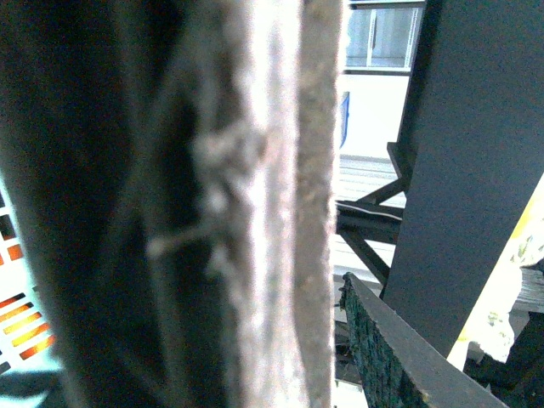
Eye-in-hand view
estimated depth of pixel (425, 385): 0.060 m
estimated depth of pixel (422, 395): 0.058 m
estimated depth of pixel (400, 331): 0.075 m
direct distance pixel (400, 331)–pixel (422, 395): 0.017 m
